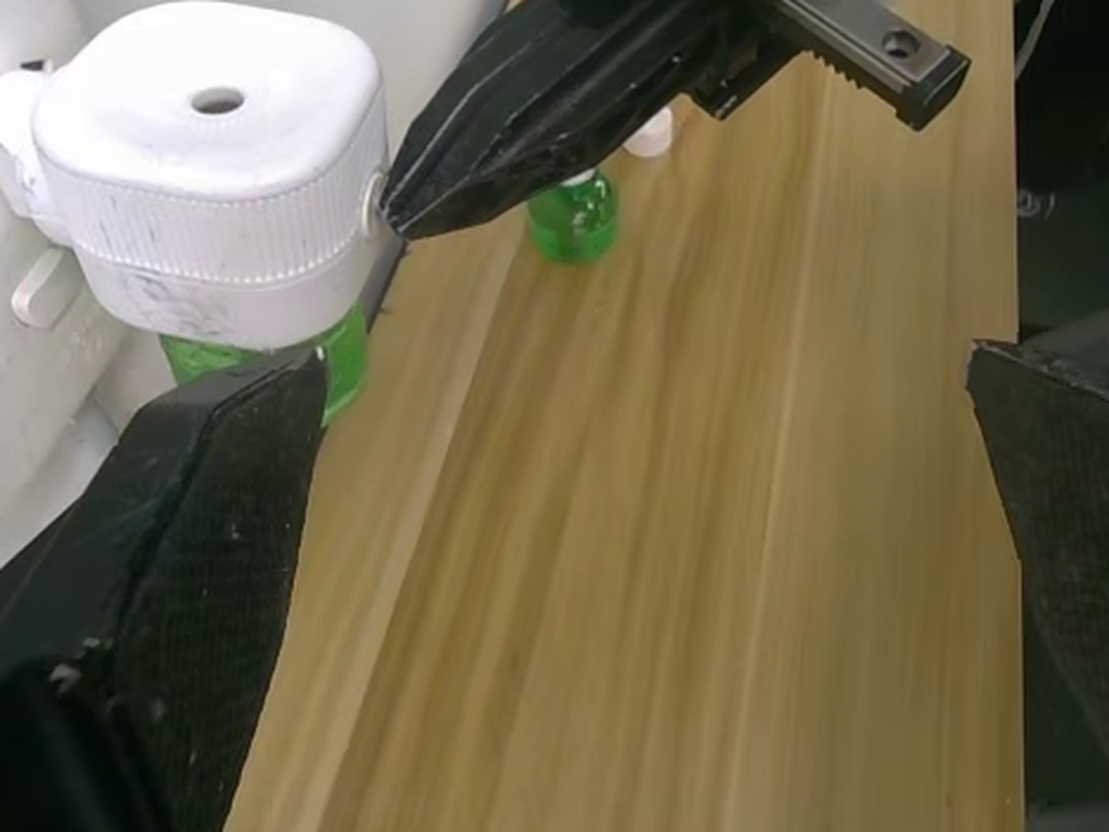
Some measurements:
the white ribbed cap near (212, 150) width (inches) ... 2.0
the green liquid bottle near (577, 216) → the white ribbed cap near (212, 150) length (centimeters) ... 26.7
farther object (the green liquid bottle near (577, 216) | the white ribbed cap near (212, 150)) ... green liquid bottle
